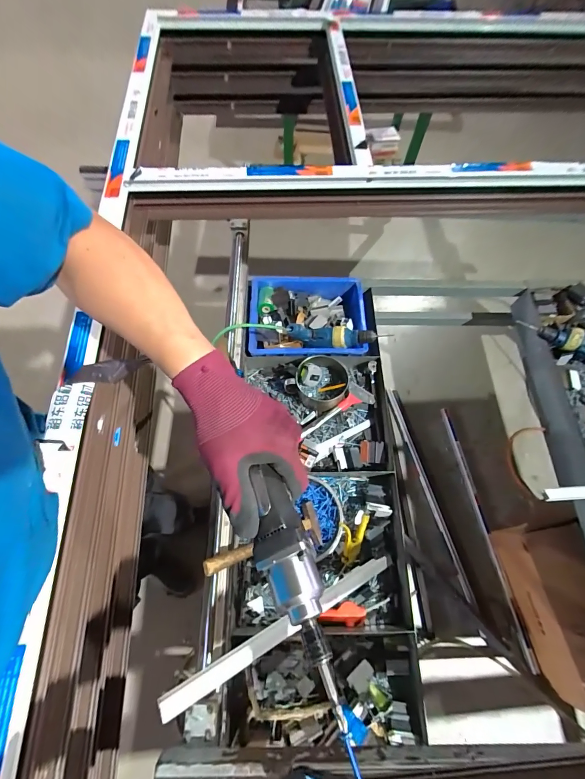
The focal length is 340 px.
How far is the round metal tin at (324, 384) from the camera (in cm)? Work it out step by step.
Opposite edges: (321, 355), (321, 413)
Physical span ~ 16.5 cm
Span in the image = 413 - 355 = 58 px
Depth = focal length * physical span / span in the image = 340 * 16.5 / 58 = 96.7 cm
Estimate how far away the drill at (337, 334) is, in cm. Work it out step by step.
Opposite edges: (285, 333), (379, 336)
Physical span ~ 25.9 cm
Span in the image = sqrt((379 - 285)**2 + (336 - 333)**2) = 94 px
Depth = focal length * physical span / span in the image = 340 * 25.9 / 94 = 93.7 cm
